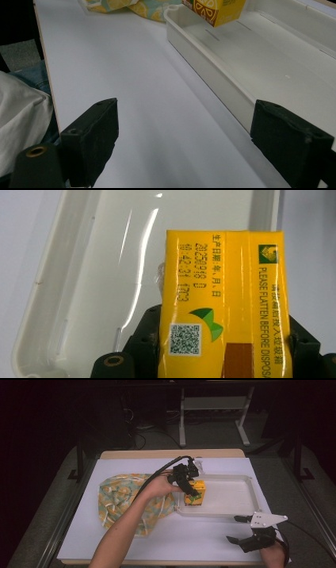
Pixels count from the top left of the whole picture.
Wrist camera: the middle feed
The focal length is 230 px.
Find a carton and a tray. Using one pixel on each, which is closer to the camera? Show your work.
Carton: pixel (223, 339), depth: about 7.6 cm
Tray: pixel (50, 271), depth: about 21.2 cm
Depths: 7.6 < 21.2
Answer: carton
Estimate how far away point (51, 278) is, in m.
0.215
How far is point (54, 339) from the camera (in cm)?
22.5
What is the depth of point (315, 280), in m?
0.233
